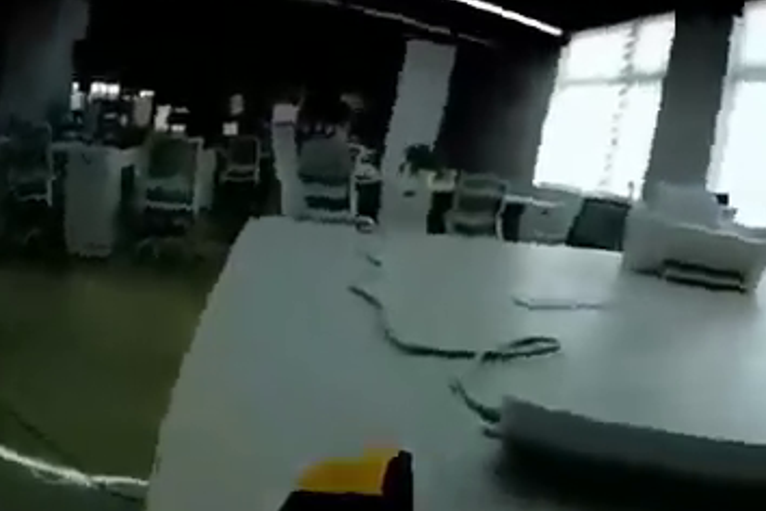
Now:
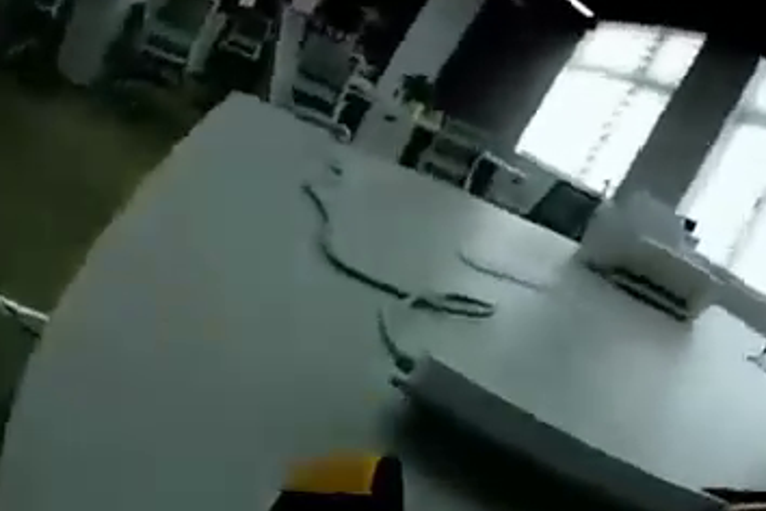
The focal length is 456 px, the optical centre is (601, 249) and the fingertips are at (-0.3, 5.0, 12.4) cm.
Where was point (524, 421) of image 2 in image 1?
[614, 431]
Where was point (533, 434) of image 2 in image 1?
[625, 441]
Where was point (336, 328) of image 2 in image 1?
[418, 403]
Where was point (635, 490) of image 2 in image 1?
[732, 464]
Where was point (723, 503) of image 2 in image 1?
out of view
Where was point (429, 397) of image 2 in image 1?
[520, 436]
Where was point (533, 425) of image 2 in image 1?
[623, 432]
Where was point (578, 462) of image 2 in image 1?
[674, 453]
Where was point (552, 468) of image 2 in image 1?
[653, 464]
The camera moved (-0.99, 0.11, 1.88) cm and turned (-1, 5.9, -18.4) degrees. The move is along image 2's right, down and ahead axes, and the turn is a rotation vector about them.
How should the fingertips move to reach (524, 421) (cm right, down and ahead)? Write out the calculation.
In image 1: (614, 431)
Lens distortion: too large to triangulate
Depth by eye ≈ 24.5 cm
Right of the camera ≈ -4.4 cm
Down from the camera ≈ 9.8 cm
Offset = (right, down, depth) − fingertips = (-4.4, 9.8, 24.5) − (-0.3, 5.0, 12.4) = (-4.1, 4.8, 12.1) cm
Between the fingers? no
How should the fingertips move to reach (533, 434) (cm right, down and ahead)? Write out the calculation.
In image 1: (625, 441)
Lens distortion: too large to triangulate
Depth by eye ≈ 24.5 cm
Right of the camera ≈ -3.9 cm
Down from the camera ≈ 10.7 cm
Offset = (right, down, depth) − fingertips = (-3.9, 10.7, 24.5) − (-0.3, 5.0, 12.4) = (-3.6, 5.7, 12.1) cm
Between the fingers? no
